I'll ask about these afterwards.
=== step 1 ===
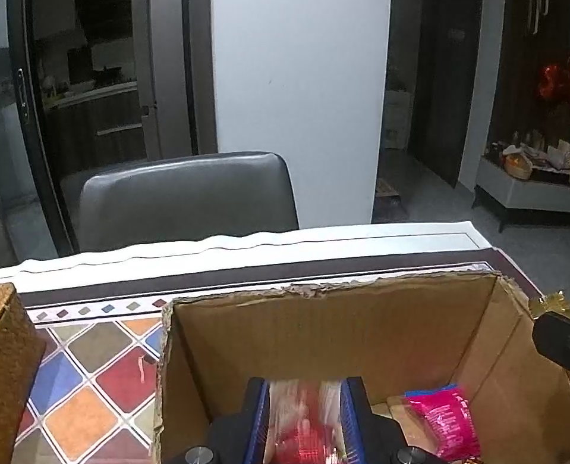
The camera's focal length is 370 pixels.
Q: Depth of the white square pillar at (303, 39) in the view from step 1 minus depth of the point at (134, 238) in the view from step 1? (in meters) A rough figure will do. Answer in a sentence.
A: It's 0.5 meters deeper.
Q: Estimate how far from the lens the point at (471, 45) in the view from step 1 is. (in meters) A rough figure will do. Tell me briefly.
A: Around 2.2 meters.
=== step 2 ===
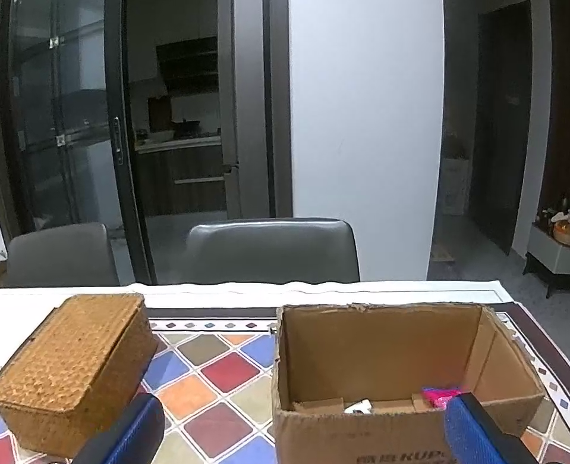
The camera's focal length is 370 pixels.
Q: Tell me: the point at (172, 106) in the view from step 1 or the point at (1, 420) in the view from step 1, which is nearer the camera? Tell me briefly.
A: Closer: the point at (1, 420) in the view from step 1
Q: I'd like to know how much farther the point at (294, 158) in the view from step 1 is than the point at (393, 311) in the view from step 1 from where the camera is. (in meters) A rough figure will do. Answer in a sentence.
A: The point at (294, 158) in the view from step 1 sits 1.1 meters further back.
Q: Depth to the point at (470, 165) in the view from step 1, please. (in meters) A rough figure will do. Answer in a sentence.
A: The camera is 2.4 meters from the point at (470, 165) in the view from step 1.
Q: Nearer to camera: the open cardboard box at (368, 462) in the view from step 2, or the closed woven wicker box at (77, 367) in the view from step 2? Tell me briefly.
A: The open cardboard box, it seems.
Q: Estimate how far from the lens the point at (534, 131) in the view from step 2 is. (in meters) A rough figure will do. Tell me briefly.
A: 2.2 meters.
